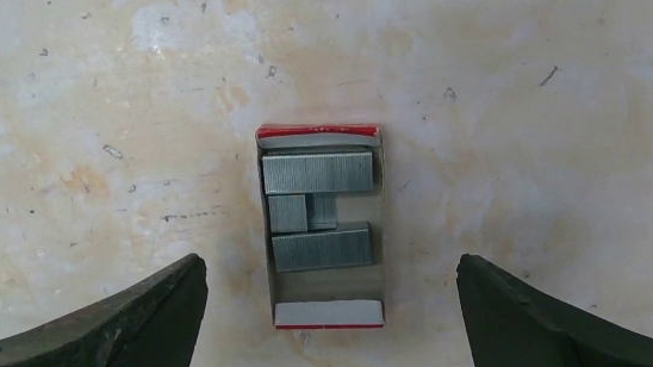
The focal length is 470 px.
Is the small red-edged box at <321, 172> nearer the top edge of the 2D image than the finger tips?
Yes.
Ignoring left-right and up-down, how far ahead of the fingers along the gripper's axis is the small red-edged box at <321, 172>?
About 2.2 cm.
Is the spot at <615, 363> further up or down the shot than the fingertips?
Down.
